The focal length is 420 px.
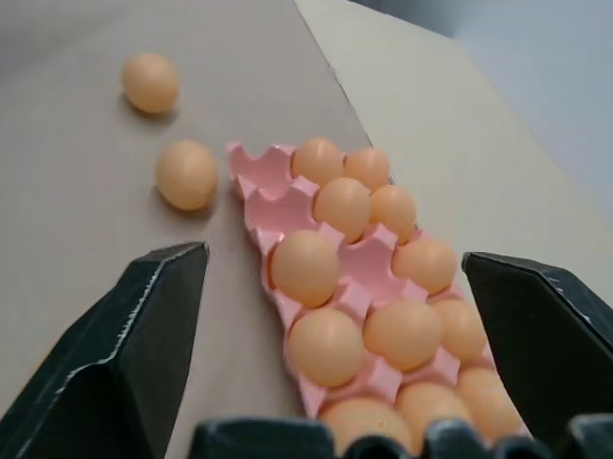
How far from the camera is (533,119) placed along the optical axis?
2.192 feet

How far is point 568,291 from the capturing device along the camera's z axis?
6.8 centimetres

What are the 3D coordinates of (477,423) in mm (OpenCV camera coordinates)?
(92, 104, 217)

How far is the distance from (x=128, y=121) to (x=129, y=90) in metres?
0.021

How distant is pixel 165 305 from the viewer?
72mm

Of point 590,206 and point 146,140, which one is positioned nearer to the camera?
point 146,140

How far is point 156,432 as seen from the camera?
2.62 inches

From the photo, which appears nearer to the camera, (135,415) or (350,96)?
(135,415)

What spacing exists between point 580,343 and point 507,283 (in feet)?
0.069

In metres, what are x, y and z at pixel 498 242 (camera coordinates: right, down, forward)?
(0.192, 0.013, 0.407)

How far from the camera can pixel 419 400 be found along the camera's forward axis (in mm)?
205

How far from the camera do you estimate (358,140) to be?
1.387ft

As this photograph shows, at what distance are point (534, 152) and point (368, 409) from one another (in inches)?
22.57

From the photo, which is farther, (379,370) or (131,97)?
(131,97)

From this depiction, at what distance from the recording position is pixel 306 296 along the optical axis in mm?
222

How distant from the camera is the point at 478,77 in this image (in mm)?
763

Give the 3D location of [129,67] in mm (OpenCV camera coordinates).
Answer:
(-128, -117, 302)

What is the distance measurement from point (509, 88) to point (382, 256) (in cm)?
58.6

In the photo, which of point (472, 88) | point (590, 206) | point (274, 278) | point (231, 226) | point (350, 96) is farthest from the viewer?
point (472, 88)

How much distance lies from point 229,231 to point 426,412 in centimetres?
15.9

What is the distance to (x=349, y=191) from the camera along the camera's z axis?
27.7cm

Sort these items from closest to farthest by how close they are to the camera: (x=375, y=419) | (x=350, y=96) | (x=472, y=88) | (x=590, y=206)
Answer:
(x=375, y=419) → (x=350, y=96) → (x=590, y=206) → (x=472, y=88)

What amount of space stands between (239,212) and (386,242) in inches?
4.06
